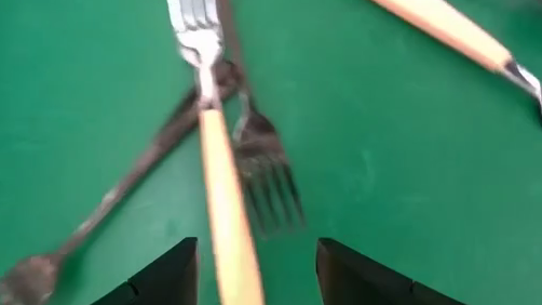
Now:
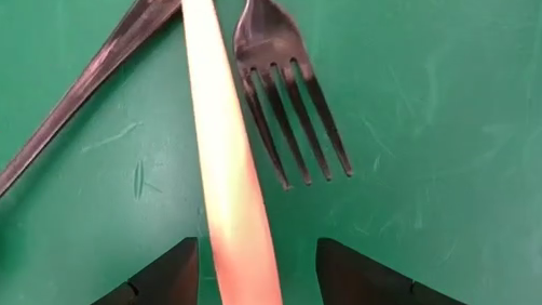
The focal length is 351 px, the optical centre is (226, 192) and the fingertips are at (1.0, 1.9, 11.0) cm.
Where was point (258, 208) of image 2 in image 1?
[249, 245]
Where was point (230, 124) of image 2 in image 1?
[230, 186]
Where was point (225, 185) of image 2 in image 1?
[227, 228]
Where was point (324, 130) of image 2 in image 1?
[291, 195]
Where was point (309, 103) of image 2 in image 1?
[283, 178]
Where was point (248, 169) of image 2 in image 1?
[242, 218]
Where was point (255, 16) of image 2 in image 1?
[249, 124]
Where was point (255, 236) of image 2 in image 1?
[247, 263]
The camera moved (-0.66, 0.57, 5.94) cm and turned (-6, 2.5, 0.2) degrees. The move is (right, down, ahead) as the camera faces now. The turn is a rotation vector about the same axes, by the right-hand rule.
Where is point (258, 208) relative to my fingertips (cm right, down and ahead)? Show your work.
Match in image 1: (249, 245)
Lens distortion: small
Without the rotation = (249, 245) rotated by (6, -2.5, -0.2) degrees = (234, 208)
Shift in x = 234 - 258 = -24 px
Pixels from centre = 234 - 226 = 8 px
Depth = (focal length * move right - pixels from centre * move ahead) / shift = (351 * (-0.66) - 8 * 5.94) / (-24) = (-231.66 - 47.52) / (-24) = -279.18 / (-24) = 11.6 cm
Right of the camera = (x - centre x) * depth / focal length = (258 - 226) * 11.6 / 351 = 1.1 cm
Down from the camera = (y - centre y) * depth / focal length = (208 - 192) * 11.6 / 351 = 0.5 cm
From the fingertips = (right, down, depth) - fingertips = (1.1, 0.5, 11.6) - (1.0, 1.9, 11.0) = (0.1, -1.4, 0.6) cm
Between the fingers? maybe
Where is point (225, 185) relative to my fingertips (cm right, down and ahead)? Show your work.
Match in image 1: (227, 228)
Lens distortion: small
Without the rotation = (227, 228) rotated by (6, -2.5, -0.2) degrees = (212, 191)
Shift in x = 212 - 225 = -13 px
Pixels from centre = 212 - 226 = -14 px
Depth = (focal length * move right - pixels from centre * move ahead) / shift = (351 * (-0.66) - (-14) * 5.94) / (-13) = (-231.66 - (-83.16)) / (-13) = -148.5 / (-13) = 11.4 cm
Right of the camera = (x - centre x) * depth / focal length = (225 - 226) * 11.4 / 351 = 0.0 cm
Down from the camera = (y - centre y) * depth / focal length = (185 - 192) * 11.4 / 351 = -0.2 cm
From the fingertips = (right, down, depth) - fingertips = (0.0, -0.2, 11.4) - (1.0, 1.9, 11.0) = (-1.0, -2.1, 0.4) cm
Between the fingers? no
